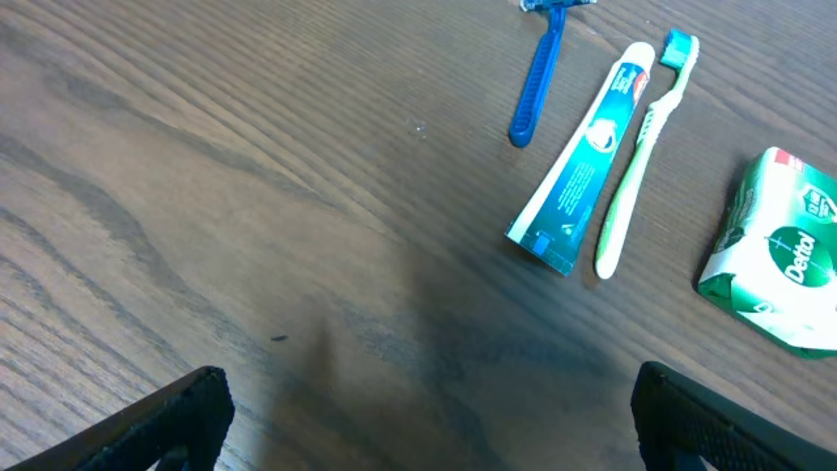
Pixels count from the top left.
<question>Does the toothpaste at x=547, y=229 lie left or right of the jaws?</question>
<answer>right</answer>
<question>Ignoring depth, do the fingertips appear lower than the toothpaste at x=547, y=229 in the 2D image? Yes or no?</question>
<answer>yes</answer>
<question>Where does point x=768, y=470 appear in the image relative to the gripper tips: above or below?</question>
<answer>below</answer>
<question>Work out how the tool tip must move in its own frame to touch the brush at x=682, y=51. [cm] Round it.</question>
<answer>right: 16 / up: 6 / forward: 21</answer>
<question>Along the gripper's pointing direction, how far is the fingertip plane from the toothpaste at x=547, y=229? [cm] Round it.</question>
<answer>10</answer>
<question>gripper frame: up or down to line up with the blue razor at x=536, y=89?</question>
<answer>up</answer>
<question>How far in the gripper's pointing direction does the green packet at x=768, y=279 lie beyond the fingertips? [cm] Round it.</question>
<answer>8</answer>
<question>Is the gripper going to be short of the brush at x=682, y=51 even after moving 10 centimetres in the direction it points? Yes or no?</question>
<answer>yes</answer>
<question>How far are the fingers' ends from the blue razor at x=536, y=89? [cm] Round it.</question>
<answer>19</answer>
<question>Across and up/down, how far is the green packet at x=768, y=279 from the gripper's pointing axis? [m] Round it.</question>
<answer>right: 0.14 / down: 0.02</answer>
